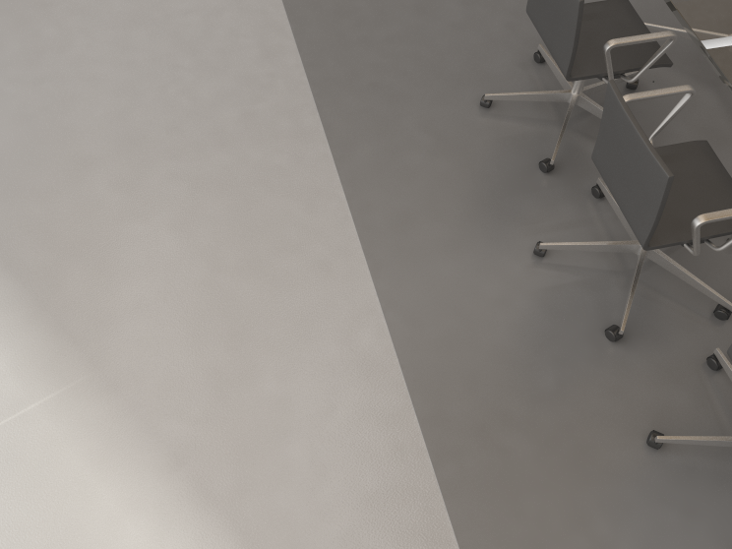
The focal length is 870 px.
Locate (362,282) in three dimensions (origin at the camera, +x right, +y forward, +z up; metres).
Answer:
(-0.01, 3.29, -0.03)

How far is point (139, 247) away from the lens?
3315mm

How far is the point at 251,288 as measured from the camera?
10.6 ft

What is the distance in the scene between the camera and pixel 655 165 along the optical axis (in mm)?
2656

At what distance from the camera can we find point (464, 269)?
3.35 m

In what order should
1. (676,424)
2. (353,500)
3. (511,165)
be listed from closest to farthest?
1. (353,500)
2. (676,424)
3. (511,165)

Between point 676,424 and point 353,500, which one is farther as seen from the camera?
point 676,424

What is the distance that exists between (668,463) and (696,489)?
0.11 metres

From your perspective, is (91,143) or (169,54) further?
(169,54)

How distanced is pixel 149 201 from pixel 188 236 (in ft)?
0.81

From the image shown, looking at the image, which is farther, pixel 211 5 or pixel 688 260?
pixel 211 5

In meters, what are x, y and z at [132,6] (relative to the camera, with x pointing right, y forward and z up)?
(-1.13, 4.13, 1.30)

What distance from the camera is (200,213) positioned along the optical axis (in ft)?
11.2

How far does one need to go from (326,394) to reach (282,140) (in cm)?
121

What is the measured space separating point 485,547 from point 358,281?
3.47 feet

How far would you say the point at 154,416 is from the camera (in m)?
2.92

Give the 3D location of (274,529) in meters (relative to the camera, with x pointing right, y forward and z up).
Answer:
(-0.29, 2.73, -0.80)

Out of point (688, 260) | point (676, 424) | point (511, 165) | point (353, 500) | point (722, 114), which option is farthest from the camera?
point (722, 114)

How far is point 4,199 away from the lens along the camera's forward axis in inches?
134

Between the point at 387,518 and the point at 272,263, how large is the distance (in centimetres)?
106

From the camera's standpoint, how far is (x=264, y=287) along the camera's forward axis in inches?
128

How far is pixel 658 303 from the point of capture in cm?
332

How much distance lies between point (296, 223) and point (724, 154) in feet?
6.07
